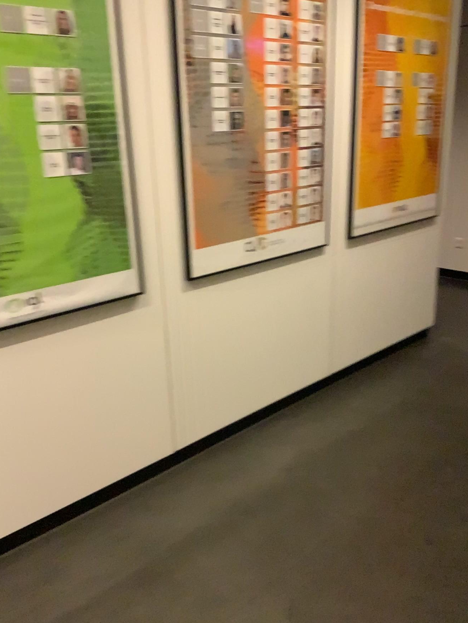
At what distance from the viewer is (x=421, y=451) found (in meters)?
2.60

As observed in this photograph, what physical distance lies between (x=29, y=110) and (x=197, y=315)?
1071 millimetres

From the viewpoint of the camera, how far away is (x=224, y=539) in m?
2.10

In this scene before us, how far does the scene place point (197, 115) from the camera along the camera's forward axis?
2217 mm

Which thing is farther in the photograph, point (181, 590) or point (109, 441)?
point (109, 441)

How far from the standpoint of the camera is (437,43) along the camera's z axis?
330 cm

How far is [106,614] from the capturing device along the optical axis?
1.79m

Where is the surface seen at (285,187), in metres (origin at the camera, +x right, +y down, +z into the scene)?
(0.24, -0.58, 2.65)

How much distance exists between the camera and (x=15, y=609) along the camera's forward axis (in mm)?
1813

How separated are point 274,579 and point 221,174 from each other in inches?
60.8

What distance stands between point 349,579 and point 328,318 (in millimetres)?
1522

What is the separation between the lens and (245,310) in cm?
267

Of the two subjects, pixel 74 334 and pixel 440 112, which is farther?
pixel 440 112

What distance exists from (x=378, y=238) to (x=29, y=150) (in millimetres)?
2146

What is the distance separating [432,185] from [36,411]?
2.73 m

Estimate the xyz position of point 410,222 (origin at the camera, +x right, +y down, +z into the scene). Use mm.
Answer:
(1090, -550, 3526)

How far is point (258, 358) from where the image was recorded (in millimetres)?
2815

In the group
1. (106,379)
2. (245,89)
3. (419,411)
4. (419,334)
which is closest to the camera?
(106,379)

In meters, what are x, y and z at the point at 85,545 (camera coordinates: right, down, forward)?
(-0.54, 0.85, 2.09)

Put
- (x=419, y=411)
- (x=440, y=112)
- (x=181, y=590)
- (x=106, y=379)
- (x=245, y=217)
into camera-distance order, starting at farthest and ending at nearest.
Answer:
(x=440, y=112)
(x=419, y=411)
(x=245, y=217)
(x=106, y=379)
(x=181, y=590)

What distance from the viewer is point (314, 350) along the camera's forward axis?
313cm

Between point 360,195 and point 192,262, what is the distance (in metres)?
1.19

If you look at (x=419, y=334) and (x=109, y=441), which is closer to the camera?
(x=109, y=441)
